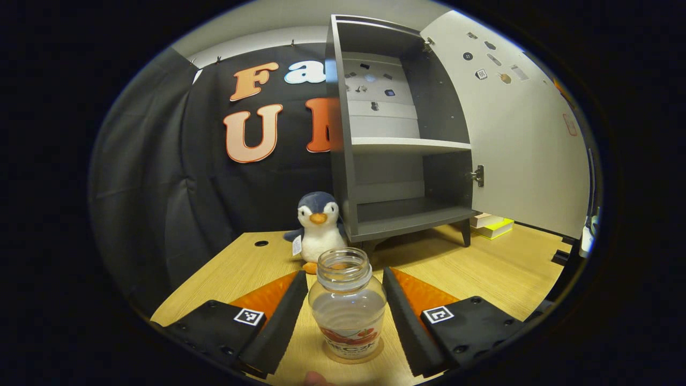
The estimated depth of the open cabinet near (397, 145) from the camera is 321 millimeters.
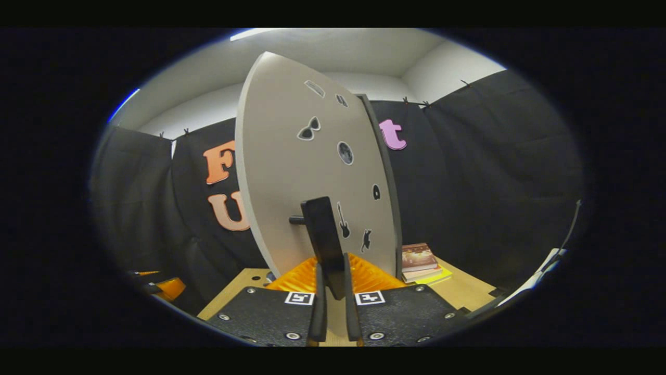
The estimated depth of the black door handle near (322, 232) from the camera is 126 millimeters.
